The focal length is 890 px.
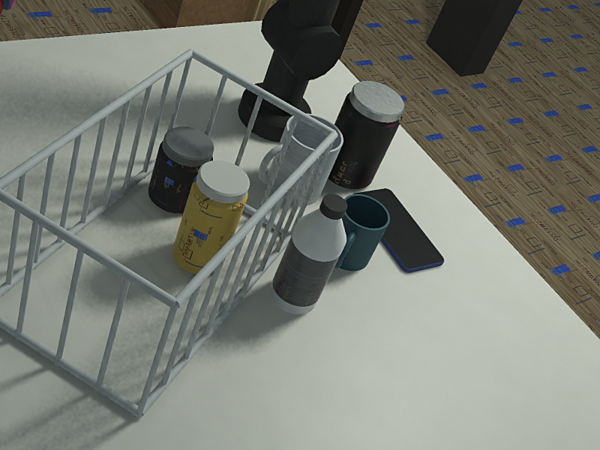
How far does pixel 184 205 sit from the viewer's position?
1.165 metres

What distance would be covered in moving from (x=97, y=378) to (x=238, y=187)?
26.9 cm

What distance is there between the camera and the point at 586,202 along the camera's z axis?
108.63 inches

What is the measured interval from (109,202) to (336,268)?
1.021ft

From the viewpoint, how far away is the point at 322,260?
1053 mm

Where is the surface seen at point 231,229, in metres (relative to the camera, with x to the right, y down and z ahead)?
(-0.082, 0.005, 1.068)

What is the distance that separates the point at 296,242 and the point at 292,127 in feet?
0.505

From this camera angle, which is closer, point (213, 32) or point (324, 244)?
point (324, 244)

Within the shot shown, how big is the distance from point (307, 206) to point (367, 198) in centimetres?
10.8

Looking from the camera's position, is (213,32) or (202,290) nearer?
(202,290)

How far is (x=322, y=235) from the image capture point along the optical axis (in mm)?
1038

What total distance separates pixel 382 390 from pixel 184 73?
0.469 metres

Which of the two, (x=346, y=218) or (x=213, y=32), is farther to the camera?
(x=213, y=32)

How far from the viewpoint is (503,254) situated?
133.4 cm

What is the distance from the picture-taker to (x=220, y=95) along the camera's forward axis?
1.138m

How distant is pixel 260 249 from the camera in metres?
1.054

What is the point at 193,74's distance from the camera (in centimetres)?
141.9

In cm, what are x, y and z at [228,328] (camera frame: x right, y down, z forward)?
(-8.6, 12.4, 106.7)

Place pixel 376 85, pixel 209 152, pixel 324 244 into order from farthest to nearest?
pixel 376 85 → pixel 209 152 → pixel 324 244

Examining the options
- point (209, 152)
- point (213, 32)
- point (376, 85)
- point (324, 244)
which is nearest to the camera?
point (324, 244)

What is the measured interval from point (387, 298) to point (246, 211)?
0.737 ft

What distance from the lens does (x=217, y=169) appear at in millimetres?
1048

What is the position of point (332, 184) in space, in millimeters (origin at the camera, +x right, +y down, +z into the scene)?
(49, -60, 1327)
